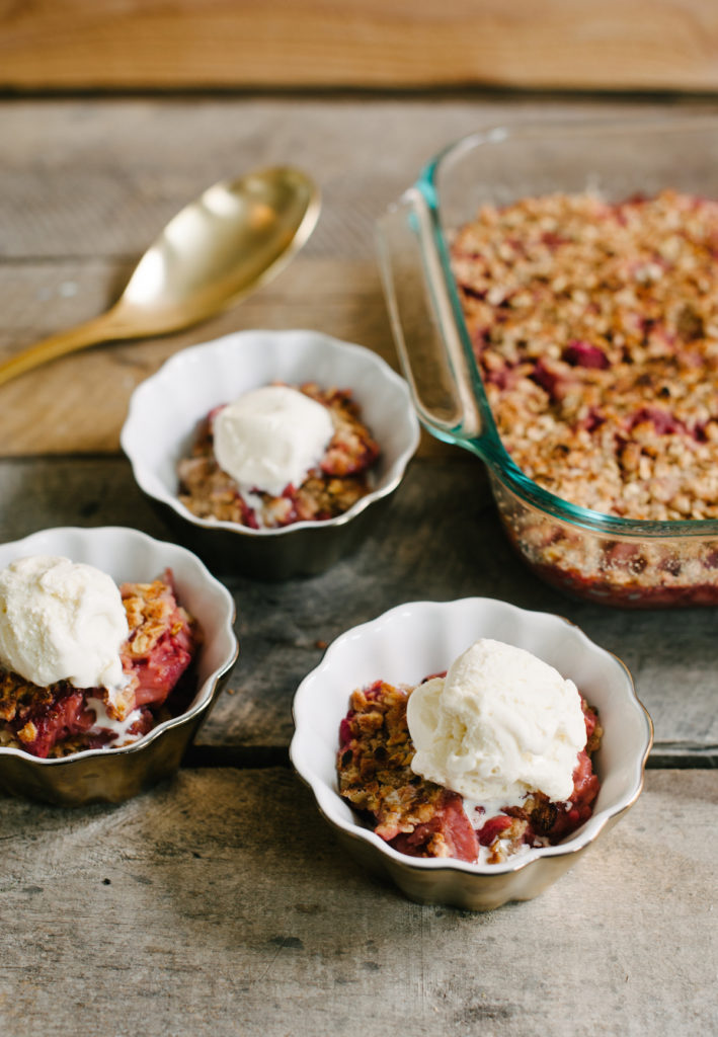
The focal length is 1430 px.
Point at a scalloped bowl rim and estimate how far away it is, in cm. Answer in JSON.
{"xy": [345, 685], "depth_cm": 48.1}
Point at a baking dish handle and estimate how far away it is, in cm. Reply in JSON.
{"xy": [425, 322], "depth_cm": 58.8}
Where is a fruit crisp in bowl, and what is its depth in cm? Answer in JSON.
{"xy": [470, 761], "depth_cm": 43.5}
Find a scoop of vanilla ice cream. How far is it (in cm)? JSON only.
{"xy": [498, 727], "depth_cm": 43.6}
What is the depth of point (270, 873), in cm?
47.5
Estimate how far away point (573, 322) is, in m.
0.613
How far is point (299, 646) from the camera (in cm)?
54.0
